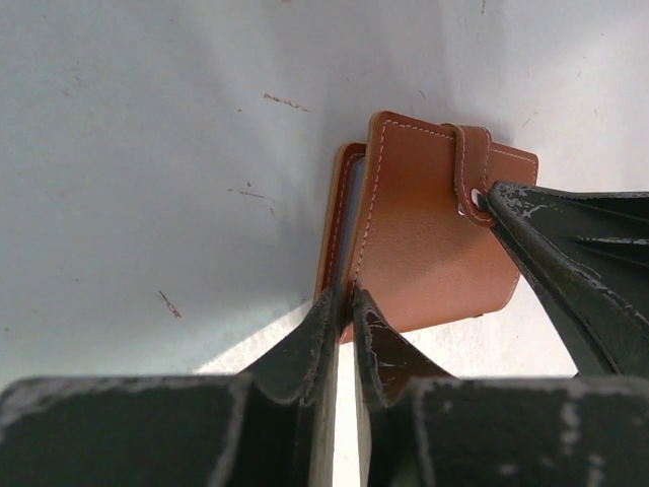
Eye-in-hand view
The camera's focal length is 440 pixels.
(1) Depth reading at the point at (x=209, y=191)? Answer in a sentence.
Solution: The camera is separated from the point at (x=209, y=191) by 12.3 cm.
(2) What's the depth of the point at (x=397, y=349) in this frame? Answer in a sentence.
Solution: Measured from the camera, the point at (x=397, y=349) is 8.9 cm away.
(3) I want to know how far the point at (x=45, y=200) is from the camera. Answer in a sentence.
Solution: In this image, the depth of the point at (x=45, y=200) is roughly 10.2 cm.
(4) Compute the norm of the vector from the point at (x=45, y=200) to the point at (x=209, y=191). Answer in a sentence.
Solution: The 3D distance between the point at (x=45, y=200) and the point at (x=209, y=191) comes to 3.8 cm.
(5) Is the point at (x=256, y=438) nearer the camera than the point at (x=347, y=49), or is it the reverse? Answer in a sentence.
Solution: Between the point at (x=256, y=438) and the point at (x=347, y=49), the one closer to the camera is the point at (x=256, y=438).
(6) camera to the point at (x=234, y=340) distance pls
Answer in a sentence.
Solution: The estimated depth of the point at (x=234, y=340) from the camera is 14.1 cm.
(7) Please report the distance between the lens and the point at (x=271, y=46). Answer in a sentence.
Solution: The point at (x=271, y=46) appears at a camera distance of 12.2 cm.
